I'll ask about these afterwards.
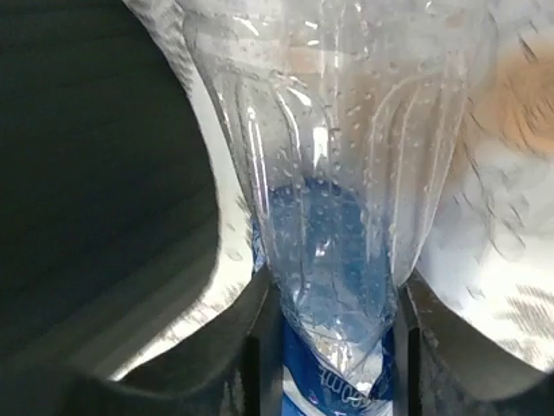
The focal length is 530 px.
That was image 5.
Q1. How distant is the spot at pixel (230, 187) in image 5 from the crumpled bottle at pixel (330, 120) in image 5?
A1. Approximately 0.092 metres.

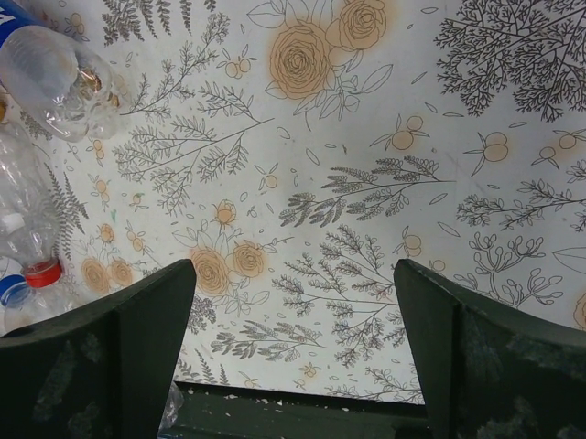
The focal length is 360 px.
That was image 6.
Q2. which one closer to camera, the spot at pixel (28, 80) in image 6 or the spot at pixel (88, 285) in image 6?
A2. The spot at pixel (28, 80) in image 6 is nearer the lens.

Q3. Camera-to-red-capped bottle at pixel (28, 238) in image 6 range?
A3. 0.334 metres, roughly.

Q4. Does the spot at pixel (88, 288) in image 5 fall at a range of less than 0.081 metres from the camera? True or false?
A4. false

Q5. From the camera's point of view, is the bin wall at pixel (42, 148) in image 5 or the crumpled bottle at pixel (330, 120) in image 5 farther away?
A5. The farther one is the bin wall.

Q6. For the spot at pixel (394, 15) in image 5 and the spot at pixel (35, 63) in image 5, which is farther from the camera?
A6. Probably the spot at pixel (35, 63) in image 5.

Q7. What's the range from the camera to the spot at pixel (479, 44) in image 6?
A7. 0.174 metres.

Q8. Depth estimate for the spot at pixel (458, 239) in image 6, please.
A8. Its depth is about 0.202 metres.

